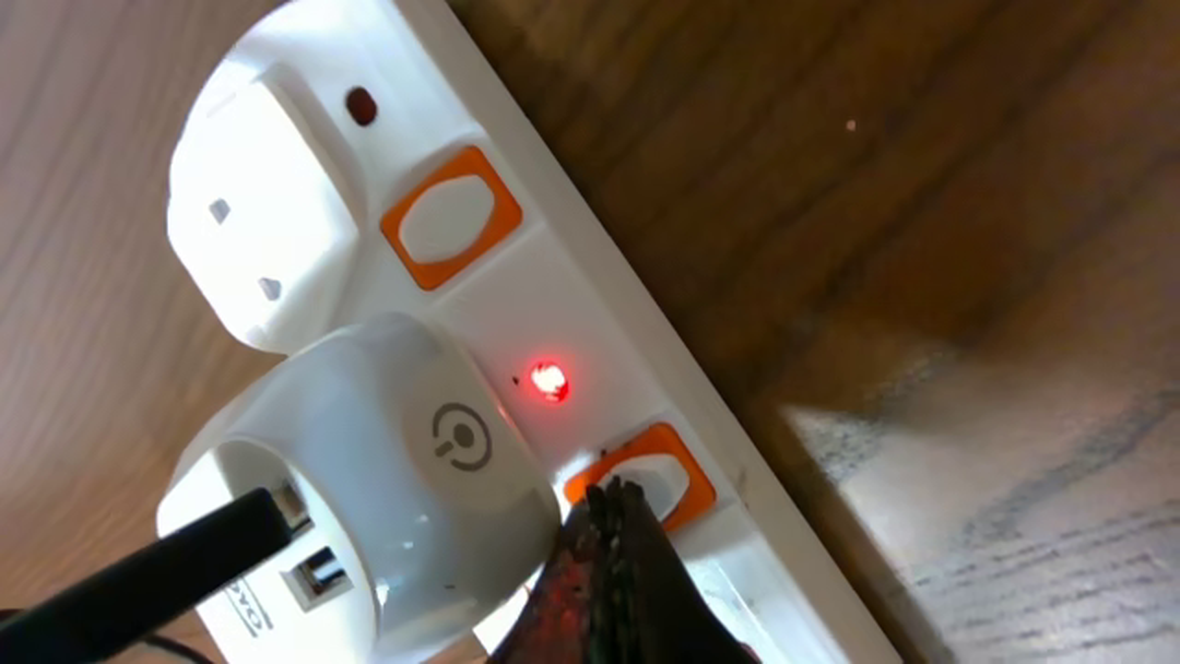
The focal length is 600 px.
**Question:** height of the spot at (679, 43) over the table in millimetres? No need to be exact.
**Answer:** Approx. 0 mm.

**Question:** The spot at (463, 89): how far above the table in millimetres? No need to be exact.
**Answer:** Approx. 18 mm.

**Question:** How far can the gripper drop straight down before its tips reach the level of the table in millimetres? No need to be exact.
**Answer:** Approx. 33 mm.

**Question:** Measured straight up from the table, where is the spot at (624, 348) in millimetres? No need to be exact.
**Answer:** Approx. 20 mm.

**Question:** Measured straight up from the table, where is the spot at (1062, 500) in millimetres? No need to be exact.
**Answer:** Approx. 0 mm.

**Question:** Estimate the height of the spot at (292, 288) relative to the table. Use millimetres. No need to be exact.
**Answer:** Approx. 31 mm.

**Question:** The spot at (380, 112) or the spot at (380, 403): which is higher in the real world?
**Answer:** The spot at (380, 403).

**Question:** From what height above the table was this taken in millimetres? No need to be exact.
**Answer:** Approx. 104 mm.

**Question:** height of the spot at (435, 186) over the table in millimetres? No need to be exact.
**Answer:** Approx. 25 mm.

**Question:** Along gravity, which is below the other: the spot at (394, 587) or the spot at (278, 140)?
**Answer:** The spot at (278, 140).

